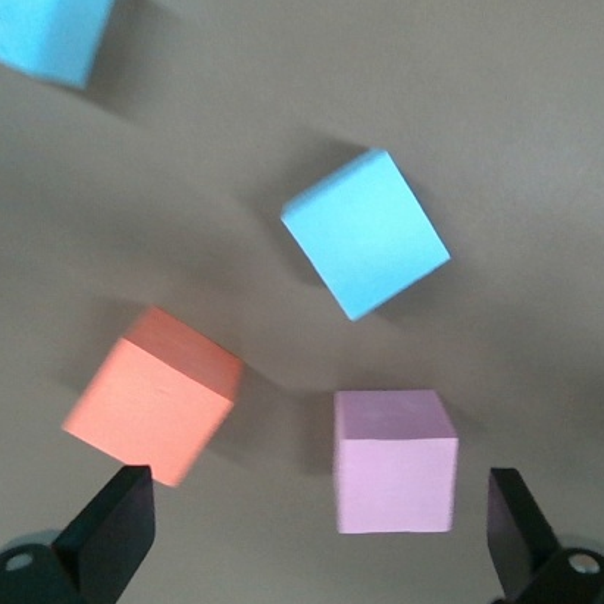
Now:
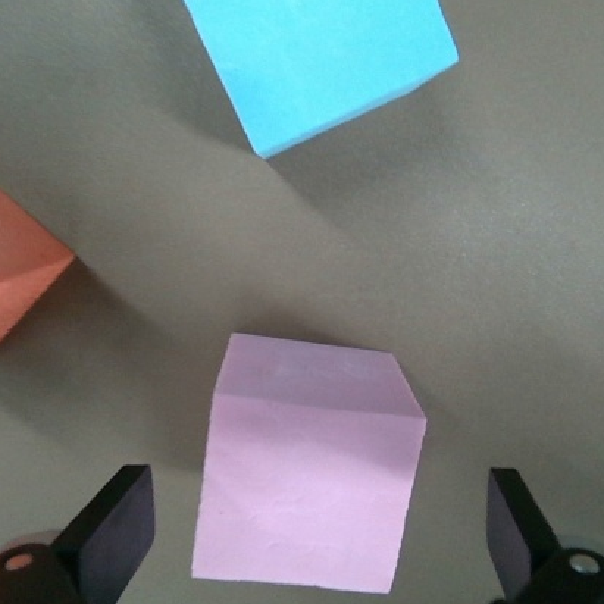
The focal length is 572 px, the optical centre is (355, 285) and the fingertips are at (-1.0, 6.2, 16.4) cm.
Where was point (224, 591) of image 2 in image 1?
[358, 538]
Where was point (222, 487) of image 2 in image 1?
[352, 485]
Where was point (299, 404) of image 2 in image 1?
[386, 439]
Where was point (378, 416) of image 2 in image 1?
[429, 440]
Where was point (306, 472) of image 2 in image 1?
[394, 474]
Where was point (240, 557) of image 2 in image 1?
[366, 520]
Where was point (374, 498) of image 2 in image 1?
[432, 484]
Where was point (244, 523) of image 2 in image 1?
[365, 503]
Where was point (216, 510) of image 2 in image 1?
[350, 498]
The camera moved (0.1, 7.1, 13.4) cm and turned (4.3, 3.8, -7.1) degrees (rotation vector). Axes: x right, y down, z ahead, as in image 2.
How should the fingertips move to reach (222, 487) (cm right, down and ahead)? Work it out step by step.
Same point in image 1: (352, 485)
Lens distortion: small
Without the rotation = (352, 485) rotated by (-4.3, -3.8, 7.1) degrees = (285, 531)
Disparity in x = 285 - 222 = 63 px
Pixels from centre = 285 - 355 = -70 px
Depth = (focal length * move right - pixels from centre * move ahead) / disparity = (572 * 0.1 - (-70) * 13.4) / 63 = (57.2 - (-938)) / 63 = 995.2 / 63 = 15.8 cm
Right of the camera = (x - centre x) * depth / focal length = (222 - 355) * 15.8 / 572 = -3.7 cm
Down from the camera = (y - centre y) * depth / focal length = (487 - 285) * 15.8 / 572 = 5.6 cm
From the fingertips = (right, down, depth) - fingertips = (-3.7, 5.6, 15.8) - (-1.0, 6.2, 16.4) = (-2.7, -0.6, -0.6) cm
Between the fingers? maybe
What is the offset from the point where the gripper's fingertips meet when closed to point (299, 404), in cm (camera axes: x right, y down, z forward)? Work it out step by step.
Same point in image 1: (386, 439)
Lens distortion: small
Without the rotation = (386, 439) rotated by (-4.3, -3.8, 7.1) degrees = (326, 486)
Disparity in y = 486 - 404 = 82 px
Pixels from centre = 486 - 285 = 201 px
Depth = (focal length * move down - pixels from centre * move ahead) / disparity = (572 * 7.1 - 201 * 13.4) / 82 = (4061.2 - 2693.4) / 82 = 1367.8 / 82 = 16.7 cm
Right of the camera = (x - centre x) * depth / focal length = (299 - 355) * 16.7 / 572 = -1.6 cm
Down from the camera = (y - centre y) * depth / focal length = (404 - 285) * 16.7 / 572 = 3.5 cm
From the fingertips = (right, down, depth) - fingertips = (-1.6, 3.5, 16.7) - (-1.0, 6.2, 16.4) = (-0.6, -2.7, 0.3) cm
Between the fingers? no
